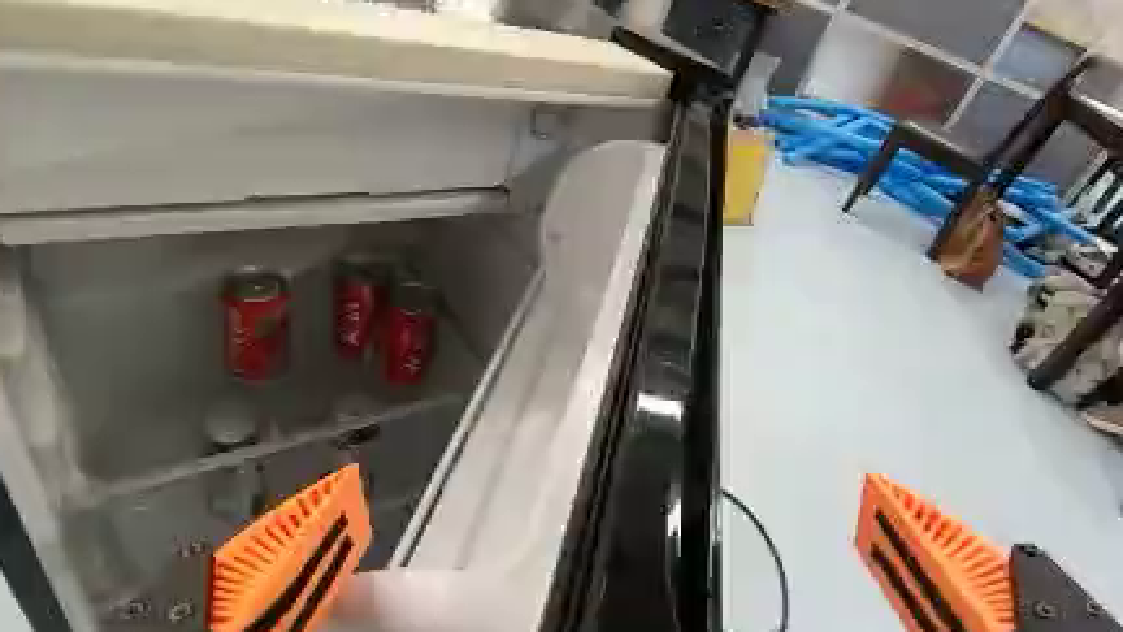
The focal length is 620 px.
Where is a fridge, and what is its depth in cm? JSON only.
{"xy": [354, 42], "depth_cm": 30.4}
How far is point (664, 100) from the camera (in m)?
0.466
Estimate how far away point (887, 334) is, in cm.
214.5
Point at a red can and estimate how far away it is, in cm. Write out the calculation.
Position in the image: (256, 295)
Edge pixels: (253, 268), (259, 377)
Span in the image = sqrt((259 - 253)**2 + (377 - 268)**2) = 109 px
True span ~ 10.8 cm
Distance from the camera = focal length * true span / span in the image = 620 * 10.8 / 109 = 61.4 cm
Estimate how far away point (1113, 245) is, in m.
3.461
